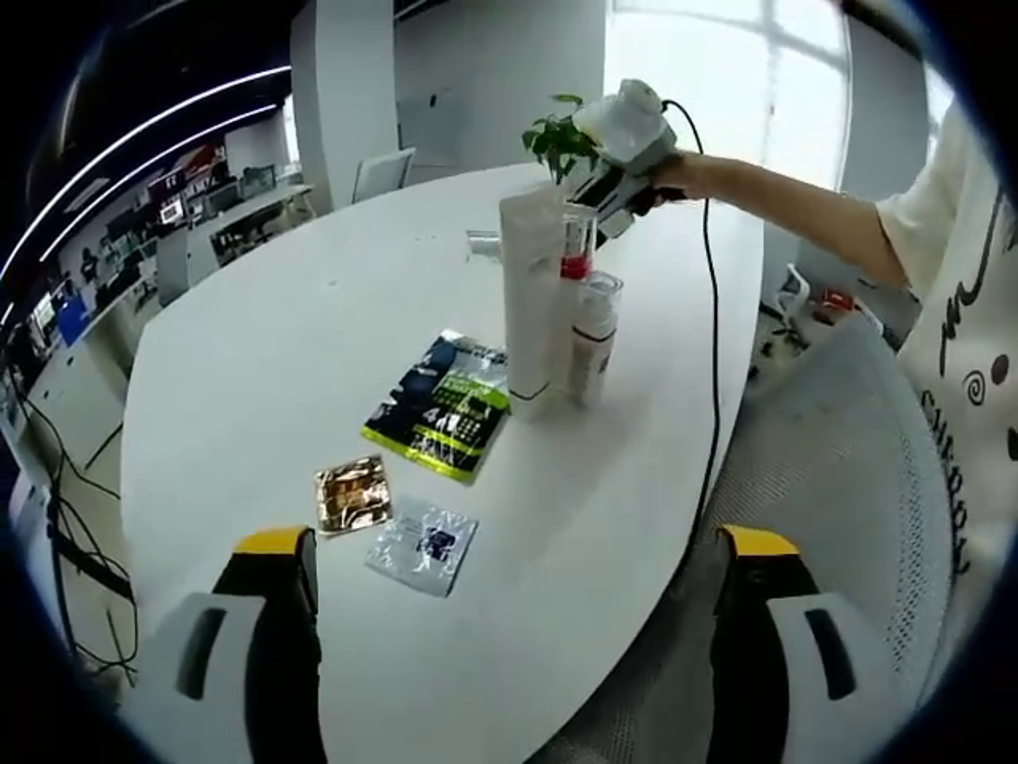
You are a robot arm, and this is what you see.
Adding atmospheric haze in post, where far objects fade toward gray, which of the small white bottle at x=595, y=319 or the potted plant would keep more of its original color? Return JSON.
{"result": "the small white bottle"}

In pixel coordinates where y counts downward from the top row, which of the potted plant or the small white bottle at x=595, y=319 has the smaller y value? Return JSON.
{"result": "the potted plant"}

